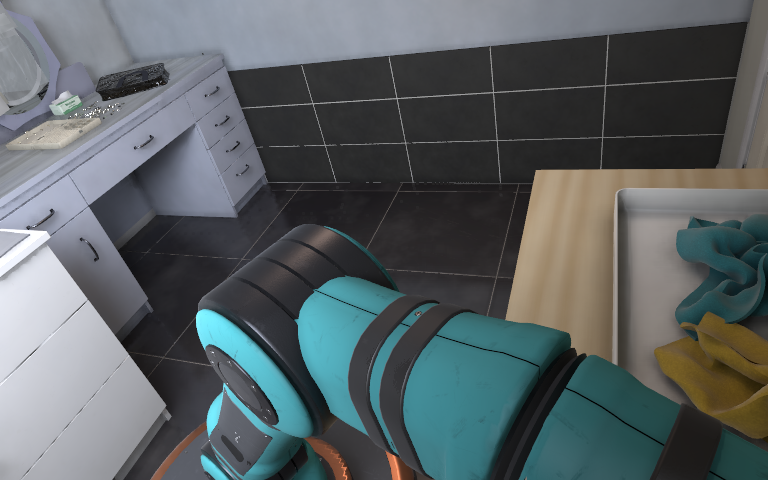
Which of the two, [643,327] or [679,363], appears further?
[643,327]

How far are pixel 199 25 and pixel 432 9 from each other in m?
1.188

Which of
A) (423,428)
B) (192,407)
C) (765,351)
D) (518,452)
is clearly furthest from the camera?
(192,407)

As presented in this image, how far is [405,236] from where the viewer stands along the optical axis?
2.351m

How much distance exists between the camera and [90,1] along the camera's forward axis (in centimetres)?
256.8

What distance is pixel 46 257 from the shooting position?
1330mm

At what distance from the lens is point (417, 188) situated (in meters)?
2.660

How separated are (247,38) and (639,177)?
2090mm

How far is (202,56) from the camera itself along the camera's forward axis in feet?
8.636

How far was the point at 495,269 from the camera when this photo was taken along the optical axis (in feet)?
6.737

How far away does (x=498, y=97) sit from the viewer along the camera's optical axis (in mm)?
2274

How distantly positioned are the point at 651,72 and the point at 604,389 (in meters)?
2.162

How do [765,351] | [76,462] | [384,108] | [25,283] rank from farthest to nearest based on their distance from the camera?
[384,108] → [76,462] → [25,283] → [765,351]

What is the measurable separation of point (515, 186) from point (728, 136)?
86.9cm

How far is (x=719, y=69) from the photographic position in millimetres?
1933

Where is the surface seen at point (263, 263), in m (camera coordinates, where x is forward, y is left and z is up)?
(0.338, 0.079, -0.015)

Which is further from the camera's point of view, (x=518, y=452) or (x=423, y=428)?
(x=423, y=428)

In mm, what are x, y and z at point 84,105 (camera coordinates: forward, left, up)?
(2340, 1358, 610)

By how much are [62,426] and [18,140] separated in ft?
4.166

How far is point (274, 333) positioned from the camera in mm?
298

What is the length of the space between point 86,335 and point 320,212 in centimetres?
138.0

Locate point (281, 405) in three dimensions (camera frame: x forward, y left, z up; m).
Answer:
(0.309, 0.061, -0.099)
